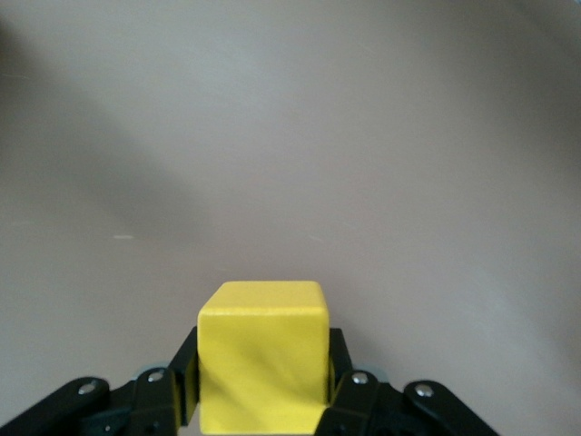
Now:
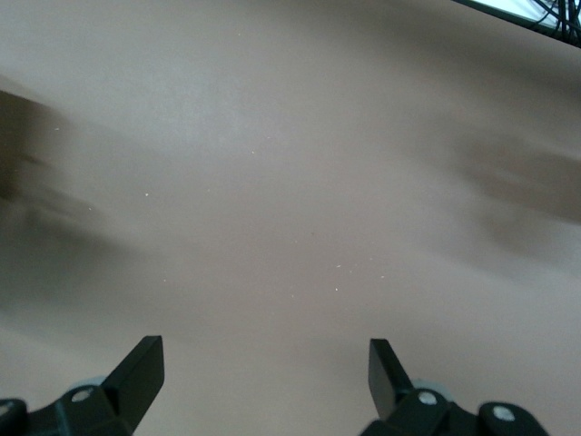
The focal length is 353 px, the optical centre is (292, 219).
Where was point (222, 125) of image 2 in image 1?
[286, 177]
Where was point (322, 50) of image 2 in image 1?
[487, 125]
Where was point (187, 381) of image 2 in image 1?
out of view
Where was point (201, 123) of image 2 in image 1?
[253, 161]
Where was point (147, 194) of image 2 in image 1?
[125, 237]
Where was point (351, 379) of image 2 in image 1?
out of view
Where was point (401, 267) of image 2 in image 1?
out of view
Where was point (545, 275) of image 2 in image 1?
out of view
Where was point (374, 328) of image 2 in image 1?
out of view
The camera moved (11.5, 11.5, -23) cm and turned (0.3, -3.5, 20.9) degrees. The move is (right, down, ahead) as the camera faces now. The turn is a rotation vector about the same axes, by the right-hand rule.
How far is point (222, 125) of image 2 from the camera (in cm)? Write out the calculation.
Match in image 1: (286, 177)
Lens distortion: small
With the camera's turn undone = (286, 177) rotated by (-0.3, 3.5, -20.9) degrees = (293, 180)
Disparity in x = 293 - 222 = 71 px
Pixels from centre = 293 - 292 = 1 px
Depth = (focal length · move right - pixels from centre · move ahead) / disparity = (353 · 11.5 - 1 · (-23)) / 71 = (4059.5 - (-23)) / 71 = 4082.5 / 71 = 57.5 cm
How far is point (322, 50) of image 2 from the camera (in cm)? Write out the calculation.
Match in image 1: (487, 125)
Lens distortion: small
With the camera's turn undone = (487, 125) rotated by (-0.3, 3.5, -20.9) degrees = (467, 55)
Disparity in x = 467 - 322 = 145 px
Pixels from centre = 467 - 292 = 175 px
Depth = (focal length · move right - pixels from centre · move ahead) / disparity = (353 · 11.5 - 175 · (-23)) / 145 = (4059.5 - (-4025)) / 145 = 8084.5 / 145 = 55.8 cm
